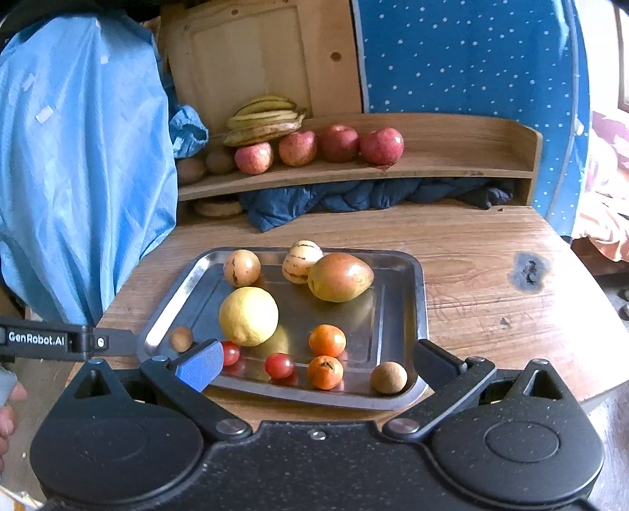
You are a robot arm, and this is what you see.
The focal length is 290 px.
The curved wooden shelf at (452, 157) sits 17.2 in from the camera.
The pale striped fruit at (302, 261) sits 12.4 in from the camera.
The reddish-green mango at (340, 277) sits 11.4 in from the camera.
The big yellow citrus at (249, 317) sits 9.9 in from the camera.
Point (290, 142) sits 17.2 in from the camera.
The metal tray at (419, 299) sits 11.2 in from the camera.
